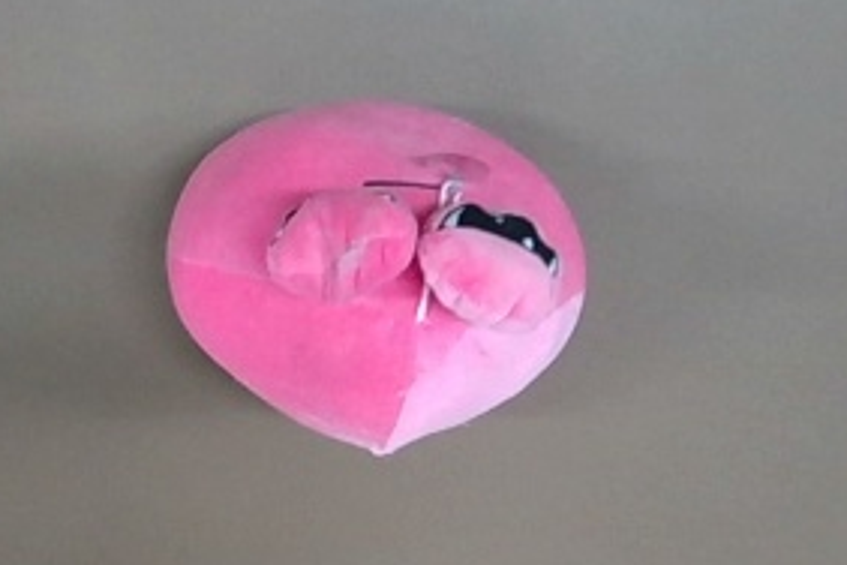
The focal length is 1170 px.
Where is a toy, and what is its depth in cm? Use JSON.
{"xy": [376, 262], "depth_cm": 43.4}
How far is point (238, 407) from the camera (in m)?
0.620
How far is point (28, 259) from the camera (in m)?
0.605
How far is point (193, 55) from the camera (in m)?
0.586
